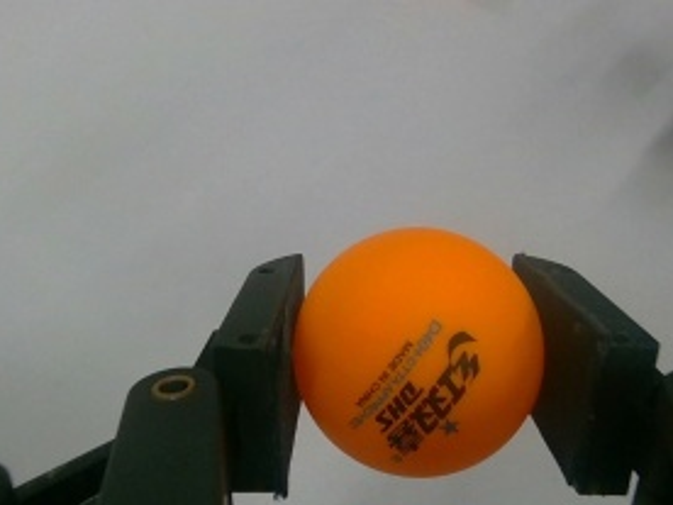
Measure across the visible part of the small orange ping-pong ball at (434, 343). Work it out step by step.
Actual size ≈ 4.1 cm
Opposite edges: (307, 407), (528, 297)
Size in pixels = √((528 − 307)² + (407 − 297)²) = 247 px
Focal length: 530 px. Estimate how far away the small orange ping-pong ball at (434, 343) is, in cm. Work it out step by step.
Depth = focal length × actual size / size in pixels = 530 × 4.1 / 247 = 8.8 cm
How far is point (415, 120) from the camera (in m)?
0.291
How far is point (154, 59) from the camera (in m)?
0.276
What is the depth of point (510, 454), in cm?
23.0
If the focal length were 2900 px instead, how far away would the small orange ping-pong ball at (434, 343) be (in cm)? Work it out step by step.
Depth = focal length × actual size / size in pixels = 2900 × 4.1 / 247 = 48.1 cm
